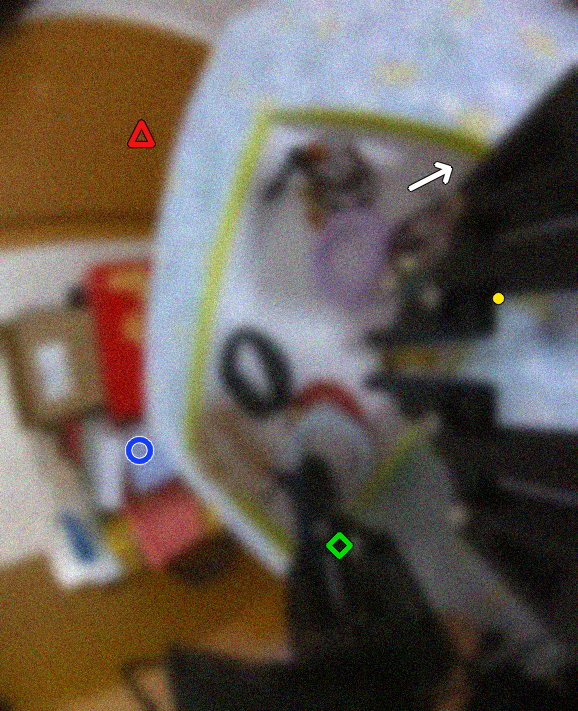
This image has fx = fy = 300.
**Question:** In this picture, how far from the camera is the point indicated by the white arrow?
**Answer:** about 4 inches

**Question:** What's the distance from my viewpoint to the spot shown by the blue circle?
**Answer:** about 25 inches

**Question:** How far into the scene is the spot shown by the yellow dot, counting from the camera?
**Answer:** about 4 inches

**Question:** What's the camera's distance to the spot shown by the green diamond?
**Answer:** about 5 inches

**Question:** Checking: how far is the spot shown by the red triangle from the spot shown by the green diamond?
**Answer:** about 42 inches

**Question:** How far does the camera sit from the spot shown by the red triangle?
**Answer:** about 26 inches

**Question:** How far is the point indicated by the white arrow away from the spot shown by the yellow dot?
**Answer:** about 3 inches

